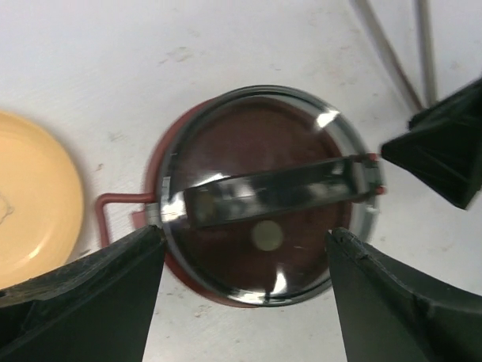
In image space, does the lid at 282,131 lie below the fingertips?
No.
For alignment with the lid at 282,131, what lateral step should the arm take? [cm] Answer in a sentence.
Lining my fingers up with the lid at 282,131 takes a sideways move of 2 cm right.
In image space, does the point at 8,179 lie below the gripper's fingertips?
No.
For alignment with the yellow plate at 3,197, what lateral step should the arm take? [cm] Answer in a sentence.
Lining my fingers up with the yellow plate at 3,197 takes a sideways move of 26 cm left.
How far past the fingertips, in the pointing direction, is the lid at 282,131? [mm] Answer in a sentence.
The remaining forward travel before the fingers are even with the lid at 282,131 is 94 mm.
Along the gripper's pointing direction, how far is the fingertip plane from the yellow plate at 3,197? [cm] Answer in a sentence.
Depth-wise, along the approach, the yellow plate at 3,197 lies in front of the fingers by 13 cm.
